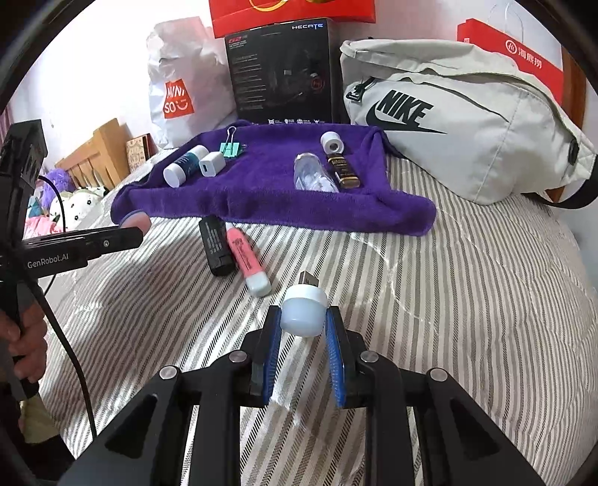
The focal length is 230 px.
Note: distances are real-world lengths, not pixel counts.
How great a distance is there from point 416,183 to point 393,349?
0.213 metres

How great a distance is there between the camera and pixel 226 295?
16.8cm

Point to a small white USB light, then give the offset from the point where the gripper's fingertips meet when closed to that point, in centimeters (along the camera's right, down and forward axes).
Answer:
(304,312), offset (-0.1, -0.9, -2.4)

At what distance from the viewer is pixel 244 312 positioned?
0.517ft

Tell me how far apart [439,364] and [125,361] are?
0.232m

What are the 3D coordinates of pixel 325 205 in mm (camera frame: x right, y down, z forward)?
(18, -40, 185)

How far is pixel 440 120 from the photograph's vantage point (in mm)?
204

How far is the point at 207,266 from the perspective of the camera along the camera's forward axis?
0.191 metres

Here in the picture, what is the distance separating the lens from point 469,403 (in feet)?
0.148

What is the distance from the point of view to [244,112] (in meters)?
0.418

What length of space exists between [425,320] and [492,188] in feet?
0.659

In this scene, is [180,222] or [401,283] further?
[180,222]

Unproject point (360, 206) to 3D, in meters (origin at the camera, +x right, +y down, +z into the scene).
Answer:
(0.045, -0.038, 0.177)

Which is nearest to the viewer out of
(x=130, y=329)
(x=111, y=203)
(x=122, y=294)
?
(x=130, y=329)

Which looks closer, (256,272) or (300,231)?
(256,272)

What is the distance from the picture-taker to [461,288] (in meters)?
0.153

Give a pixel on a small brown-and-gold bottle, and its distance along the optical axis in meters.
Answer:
(343, 172), 0.251 meters

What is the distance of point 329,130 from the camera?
1.051 feet

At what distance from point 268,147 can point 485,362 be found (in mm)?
393
